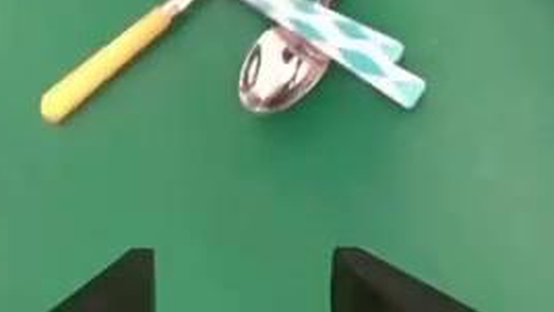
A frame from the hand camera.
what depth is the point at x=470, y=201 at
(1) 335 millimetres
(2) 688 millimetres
1
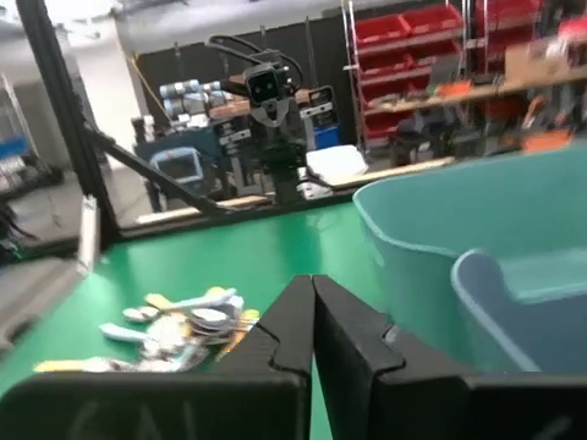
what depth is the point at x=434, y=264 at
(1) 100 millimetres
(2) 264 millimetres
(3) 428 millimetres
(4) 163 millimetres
2
